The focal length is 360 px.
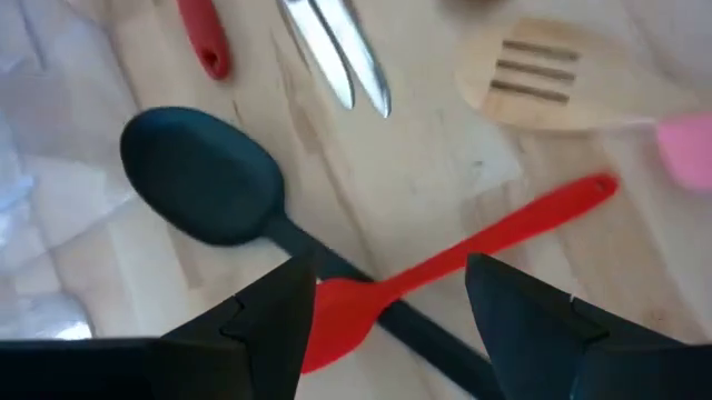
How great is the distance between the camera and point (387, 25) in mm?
222

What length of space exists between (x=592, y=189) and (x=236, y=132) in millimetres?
209

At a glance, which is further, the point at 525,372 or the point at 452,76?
the point at 452,76

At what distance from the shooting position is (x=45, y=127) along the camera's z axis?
0.879ft

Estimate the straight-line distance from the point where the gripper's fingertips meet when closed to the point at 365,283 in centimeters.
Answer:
8.6

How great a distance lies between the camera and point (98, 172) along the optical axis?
25.5cm

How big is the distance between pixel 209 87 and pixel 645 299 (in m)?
0.287

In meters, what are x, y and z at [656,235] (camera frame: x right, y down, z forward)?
(0.155, 0.017, 0.185)

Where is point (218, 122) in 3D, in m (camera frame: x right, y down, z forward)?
(-0.089, -0.051, 0.228)

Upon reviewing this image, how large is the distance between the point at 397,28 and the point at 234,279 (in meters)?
0.187

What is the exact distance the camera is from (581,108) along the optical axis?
0.196 m

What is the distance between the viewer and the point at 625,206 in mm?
189

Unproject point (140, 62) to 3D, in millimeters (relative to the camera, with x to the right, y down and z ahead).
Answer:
(-156, -101, 255)

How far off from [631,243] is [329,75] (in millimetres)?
194

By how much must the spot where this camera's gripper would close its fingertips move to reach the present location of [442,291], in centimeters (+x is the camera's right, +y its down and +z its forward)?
(3.7, 3.1, 9.4)

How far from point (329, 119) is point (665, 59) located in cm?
18.5

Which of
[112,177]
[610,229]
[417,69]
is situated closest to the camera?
[610,229]

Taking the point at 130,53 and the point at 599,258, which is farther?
the point at 130,53

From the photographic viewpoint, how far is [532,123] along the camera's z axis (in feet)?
0.658

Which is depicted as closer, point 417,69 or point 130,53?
point 417,69

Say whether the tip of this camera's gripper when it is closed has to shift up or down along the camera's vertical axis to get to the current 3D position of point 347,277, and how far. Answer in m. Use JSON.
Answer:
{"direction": "down", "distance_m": 0.024}

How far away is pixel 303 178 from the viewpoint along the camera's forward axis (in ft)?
0.738

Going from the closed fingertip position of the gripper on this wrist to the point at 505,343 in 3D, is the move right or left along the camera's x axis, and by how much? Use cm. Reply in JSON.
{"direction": "right", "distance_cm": 2.4}

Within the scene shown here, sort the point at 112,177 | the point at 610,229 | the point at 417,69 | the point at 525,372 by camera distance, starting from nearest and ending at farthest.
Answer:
the point at 525,372
the point at 610,229
the point at 417,69
the point at 112,177

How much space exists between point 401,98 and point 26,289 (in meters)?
0.300

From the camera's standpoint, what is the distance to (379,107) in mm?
218

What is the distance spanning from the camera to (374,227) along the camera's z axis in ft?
0.702
